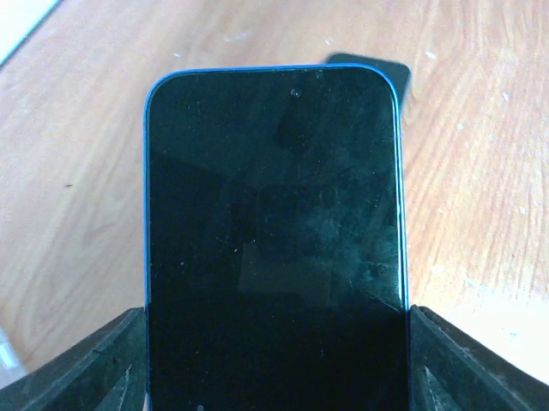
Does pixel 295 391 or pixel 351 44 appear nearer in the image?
pixel 295 391

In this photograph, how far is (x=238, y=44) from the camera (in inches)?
12.28

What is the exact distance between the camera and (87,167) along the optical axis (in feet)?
0.902

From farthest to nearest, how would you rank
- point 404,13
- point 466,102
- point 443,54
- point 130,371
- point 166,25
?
1. point 166,25
2. point 404,13
3. point 443,54
4. point 466,102
5. point 130,371

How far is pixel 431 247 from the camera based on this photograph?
0.223 meters

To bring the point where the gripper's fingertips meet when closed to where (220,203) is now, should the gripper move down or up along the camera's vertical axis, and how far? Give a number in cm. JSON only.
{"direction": "up", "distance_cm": 3.6}

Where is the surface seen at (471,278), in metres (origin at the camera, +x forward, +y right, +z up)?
(0.213, 0.128, -0.046)

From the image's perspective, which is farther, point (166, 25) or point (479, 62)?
point (166, 25)

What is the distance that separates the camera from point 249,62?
30.3 centimetres

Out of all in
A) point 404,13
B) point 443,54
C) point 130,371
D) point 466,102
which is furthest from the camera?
point 404,13

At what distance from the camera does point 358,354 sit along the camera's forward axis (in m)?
0.086

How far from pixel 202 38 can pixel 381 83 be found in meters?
0.281

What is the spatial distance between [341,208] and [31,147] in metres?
0.308

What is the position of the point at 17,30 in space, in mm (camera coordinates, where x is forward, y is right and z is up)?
(363, -277, 193)

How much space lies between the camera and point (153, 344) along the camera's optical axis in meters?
0.088

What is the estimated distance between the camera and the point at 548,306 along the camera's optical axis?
202mm

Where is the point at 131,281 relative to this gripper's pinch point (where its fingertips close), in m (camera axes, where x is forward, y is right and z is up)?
(0.139, -0.099, -0.018)

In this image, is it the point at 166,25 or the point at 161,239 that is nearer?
the point at 161,239

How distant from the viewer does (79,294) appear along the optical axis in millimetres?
234

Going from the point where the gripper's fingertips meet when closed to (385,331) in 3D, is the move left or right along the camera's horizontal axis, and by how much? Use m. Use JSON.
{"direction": "right", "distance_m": 0.028}

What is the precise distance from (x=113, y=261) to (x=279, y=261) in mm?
194

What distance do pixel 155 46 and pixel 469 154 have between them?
0.963 ft

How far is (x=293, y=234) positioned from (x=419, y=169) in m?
0.192

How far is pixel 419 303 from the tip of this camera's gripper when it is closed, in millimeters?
150

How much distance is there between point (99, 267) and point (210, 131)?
0.642 feet

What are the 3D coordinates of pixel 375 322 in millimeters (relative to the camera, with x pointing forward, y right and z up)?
(87, 27, -30)

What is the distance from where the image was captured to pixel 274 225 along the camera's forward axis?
0.288ft
